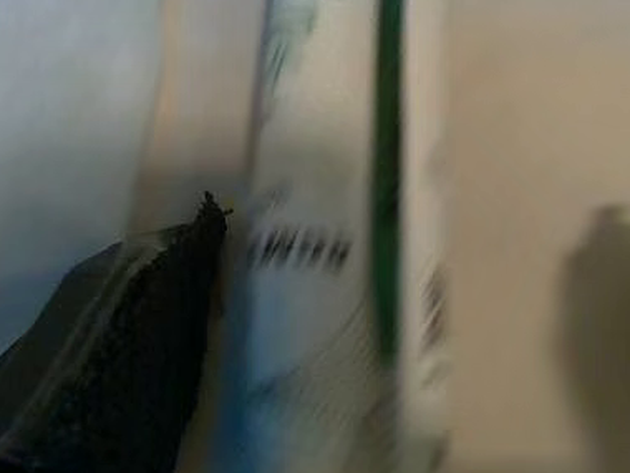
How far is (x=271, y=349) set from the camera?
84 mm

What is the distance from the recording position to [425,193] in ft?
0.286

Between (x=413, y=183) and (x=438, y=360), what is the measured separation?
0.89 inches

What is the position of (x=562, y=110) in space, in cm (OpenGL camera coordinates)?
(4.0, 2.0, -10.4)

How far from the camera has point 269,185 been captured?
9.1cm

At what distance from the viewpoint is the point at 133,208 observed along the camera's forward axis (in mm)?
96

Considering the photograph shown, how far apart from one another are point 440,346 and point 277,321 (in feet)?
0.066

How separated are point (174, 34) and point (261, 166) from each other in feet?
0.085

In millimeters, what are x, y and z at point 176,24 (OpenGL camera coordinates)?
(-21, 32, -101)

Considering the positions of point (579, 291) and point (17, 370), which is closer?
point (17, 370)

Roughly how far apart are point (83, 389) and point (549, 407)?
63mm

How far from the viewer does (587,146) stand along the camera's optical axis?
0.338 feet

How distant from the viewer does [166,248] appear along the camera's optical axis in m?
0.084

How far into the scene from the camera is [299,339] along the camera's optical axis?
0.271 ft

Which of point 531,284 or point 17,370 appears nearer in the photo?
point 17,370

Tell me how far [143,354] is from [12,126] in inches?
1.63

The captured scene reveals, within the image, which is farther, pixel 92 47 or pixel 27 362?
pixel 92 47

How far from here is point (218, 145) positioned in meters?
0.100

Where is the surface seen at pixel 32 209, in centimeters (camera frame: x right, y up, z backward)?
(-3.8, 0.4, -9.5)

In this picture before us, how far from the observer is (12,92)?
3.74 inches

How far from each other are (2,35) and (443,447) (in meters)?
0.080
